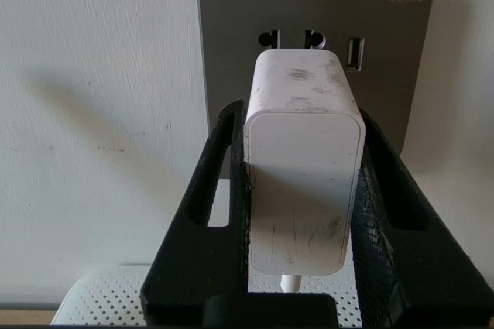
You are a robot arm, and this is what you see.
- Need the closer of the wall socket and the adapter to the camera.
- The adapter
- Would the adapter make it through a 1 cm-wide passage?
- Nope
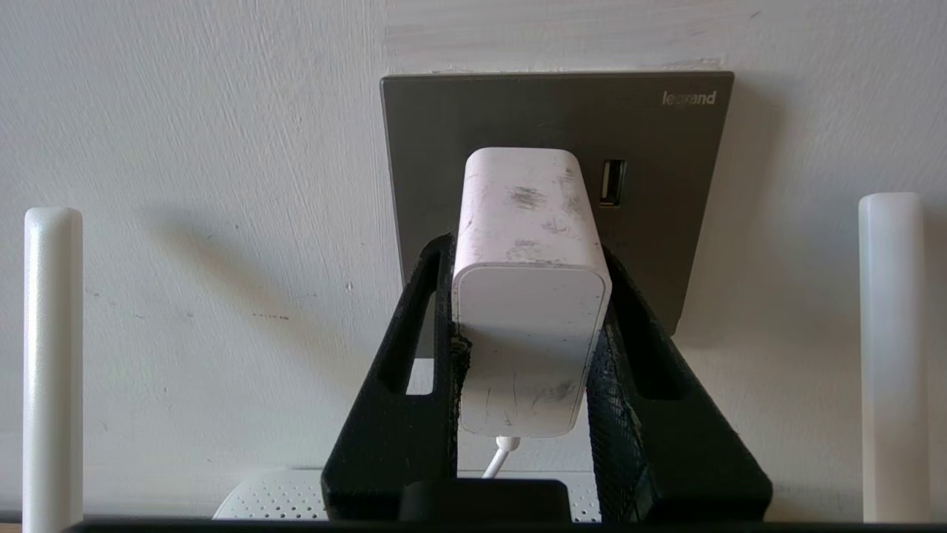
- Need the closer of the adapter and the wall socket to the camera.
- The adapter
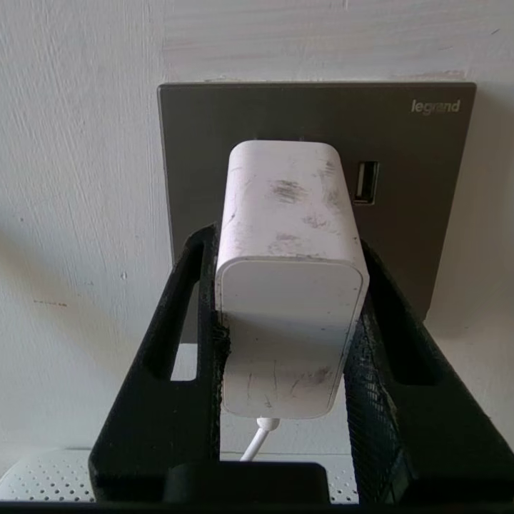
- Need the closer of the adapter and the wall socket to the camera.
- The adapter
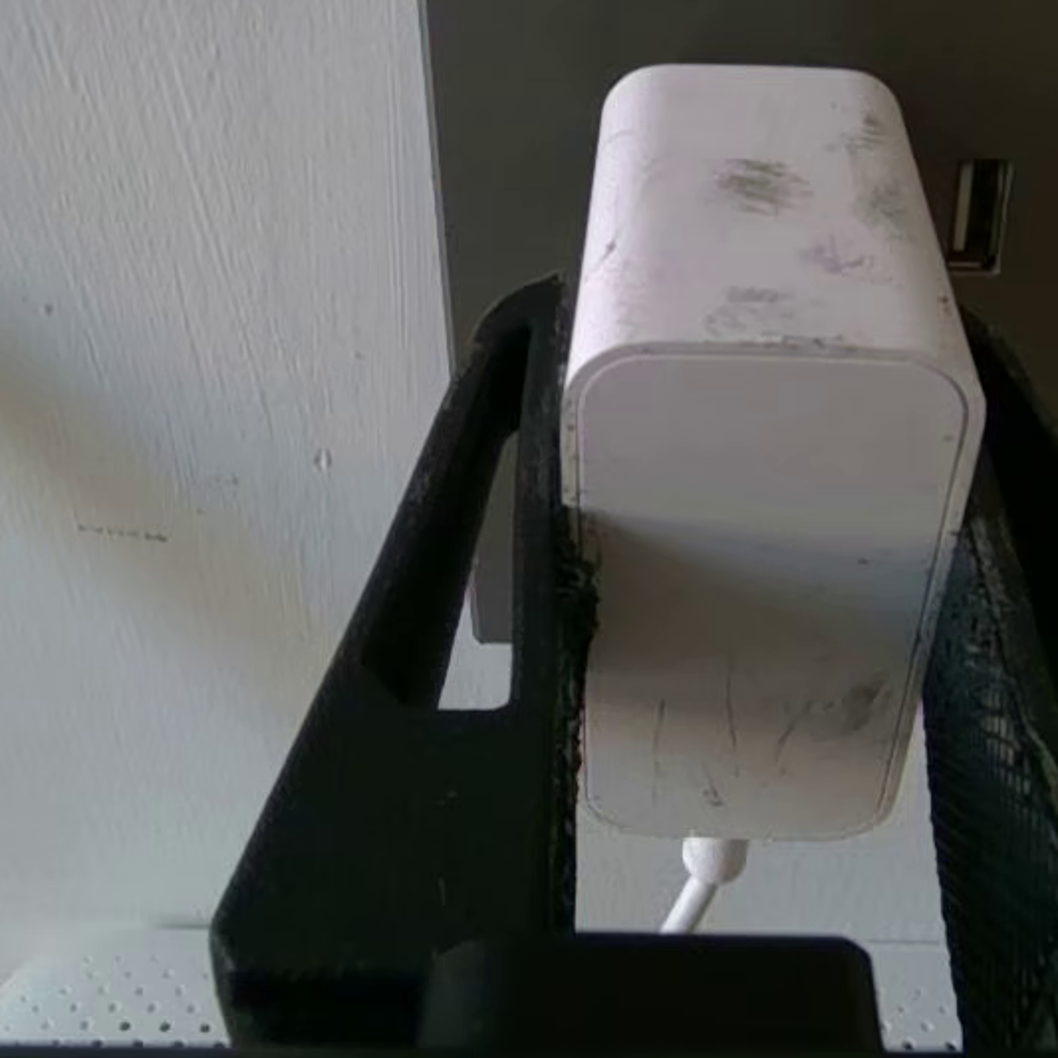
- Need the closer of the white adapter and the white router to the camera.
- The white adapter
